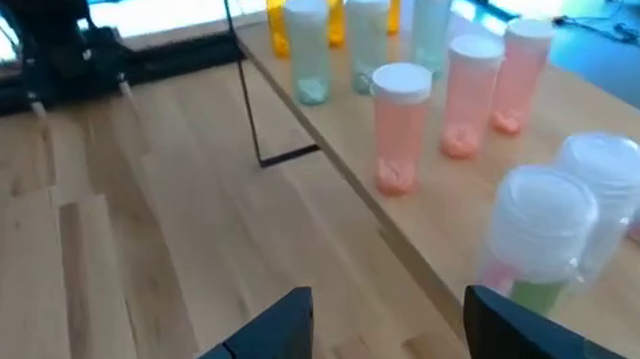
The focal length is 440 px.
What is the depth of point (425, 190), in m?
0.233
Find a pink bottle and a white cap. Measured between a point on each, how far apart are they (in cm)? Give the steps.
Pink bottle: pixel (529, 31), depth ≈ 22.6 cm
White cap: pixel (401, 78), depth ≈ 19.2 cm
Difference in the image plane ≈ 8.0 cm
Depth difference = 22.6 - 19.2 = 3.4 cm
Distance = √(difference in the image plane² + depth difference²) = √(8.0² + 3.4²) = 8.7 cm
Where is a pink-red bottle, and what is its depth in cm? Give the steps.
Location: (475, 51)
Edges: (467, 156), (477, 35)
Apparent size = √((477 - 467)² + (156 - 35)²) = 121 px
Real size ≈ 6.3 cm
Depth = focal length × real size / apparent size = 440 × 6.3 / 121 = 22.9 cm
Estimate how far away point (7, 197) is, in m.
0.450
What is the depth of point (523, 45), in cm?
22.7
